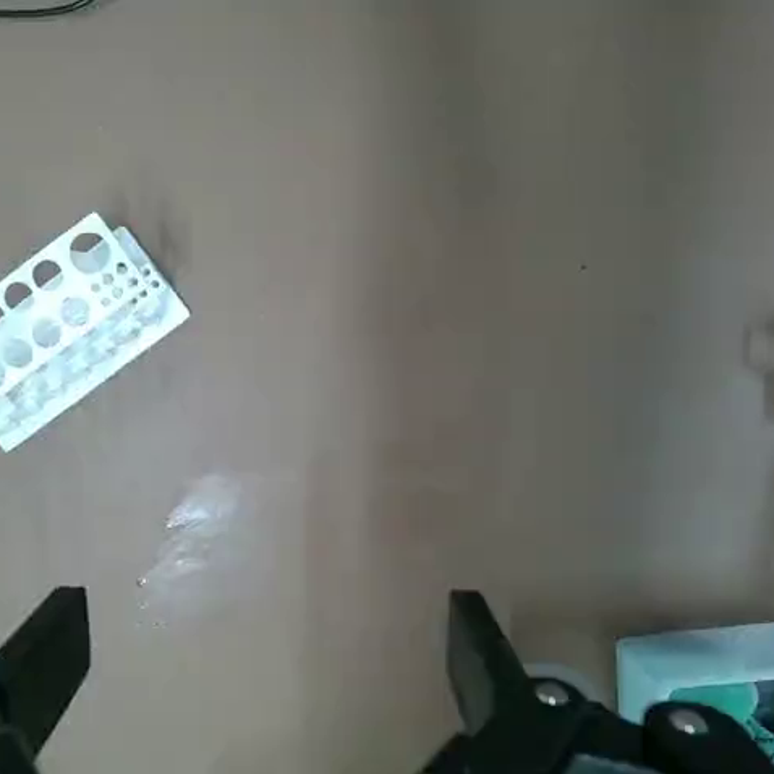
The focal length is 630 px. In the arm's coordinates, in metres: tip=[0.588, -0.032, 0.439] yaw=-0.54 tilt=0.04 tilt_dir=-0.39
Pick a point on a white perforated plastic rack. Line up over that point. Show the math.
White perforated plastic rack: pixel (88, 303)
Where the gripper would land: (288, 395)
Offset right in the picture ≈ -0.152 m
Offset up in the picture ≈ 0.084 m
Picture right, in the arm's axes = (cos(yaw), sin(yaw)) = (cos(-0.54), sin(-0.54)) = (0.858, -0.514)
Picture up, in the arm's axes = (-sin(yaw), cos(yaw)) = (0.514, 0.858)
Move = offset right · picture right + offset up · picture up = -0.152 · (0.858, -0.514) + 0.084 · (0.514, 0.858) = (-0.087, 0.150) m
Goal = tip + move = (0.588, -0.032) + (-0.087, 0.150) = (0.501, 0.118) m
Distance to move = √((-0.087)² + 0.150²) = 0.173 m
Lined up before moving (within 0.02 m)? 0.173 ≥ 0.02, so no
